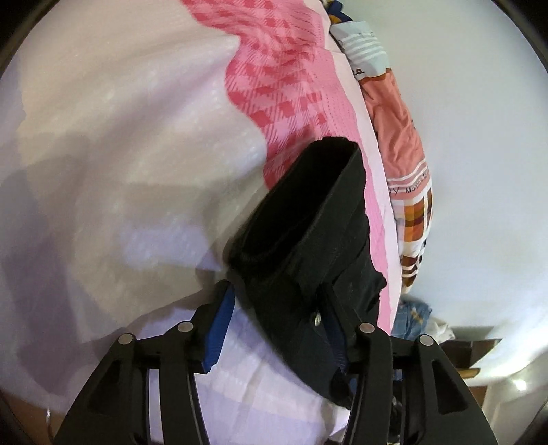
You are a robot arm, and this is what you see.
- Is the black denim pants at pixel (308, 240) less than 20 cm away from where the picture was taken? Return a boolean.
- true
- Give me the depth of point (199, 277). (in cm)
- about 10.6 cm
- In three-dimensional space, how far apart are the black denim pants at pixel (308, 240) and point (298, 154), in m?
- about 0.086 m
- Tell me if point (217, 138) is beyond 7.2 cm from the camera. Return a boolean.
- true
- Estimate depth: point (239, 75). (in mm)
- about 121 mm
